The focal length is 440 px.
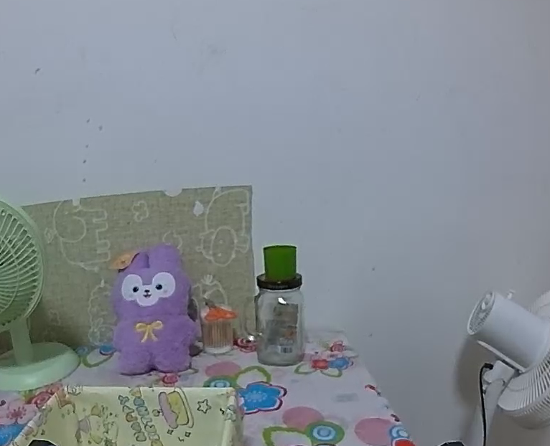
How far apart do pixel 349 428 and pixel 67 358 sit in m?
0.48

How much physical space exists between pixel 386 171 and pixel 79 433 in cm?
65.7

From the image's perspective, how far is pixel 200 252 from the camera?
2.550 ft

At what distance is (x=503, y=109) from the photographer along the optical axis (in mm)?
811

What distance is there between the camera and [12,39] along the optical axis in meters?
0.68

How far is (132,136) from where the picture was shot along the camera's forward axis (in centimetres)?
73.9

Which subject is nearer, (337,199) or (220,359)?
(220,359)

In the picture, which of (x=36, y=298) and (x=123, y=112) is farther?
(x=123, y=112)

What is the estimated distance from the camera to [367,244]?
2.661 feet

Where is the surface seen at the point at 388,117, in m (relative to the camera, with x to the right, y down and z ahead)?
(0.209, -0.200, 0.788)

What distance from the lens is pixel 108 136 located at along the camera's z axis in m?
0.73

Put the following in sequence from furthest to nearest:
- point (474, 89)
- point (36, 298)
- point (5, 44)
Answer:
point (474, 89)
point (5, 44)
point (36, 298)

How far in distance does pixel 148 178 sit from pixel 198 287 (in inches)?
8.55

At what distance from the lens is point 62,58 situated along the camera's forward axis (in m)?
0.70

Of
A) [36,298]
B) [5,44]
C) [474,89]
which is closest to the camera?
[36,298]

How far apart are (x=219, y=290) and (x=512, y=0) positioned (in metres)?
0.89

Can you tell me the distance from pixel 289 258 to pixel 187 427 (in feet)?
1.04

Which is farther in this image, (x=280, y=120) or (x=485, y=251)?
(x=485, y=251)

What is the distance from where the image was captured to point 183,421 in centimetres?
40.3

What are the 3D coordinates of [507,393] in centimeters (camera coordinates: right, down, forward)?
(44.1, 29.2, 69.7)

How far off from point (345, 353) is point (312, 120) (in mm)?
406

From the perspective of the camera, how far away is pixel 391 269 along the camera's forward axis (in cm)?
82.2

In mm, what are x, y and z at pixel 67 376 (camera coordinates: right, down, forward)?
(-340, 239, 635)
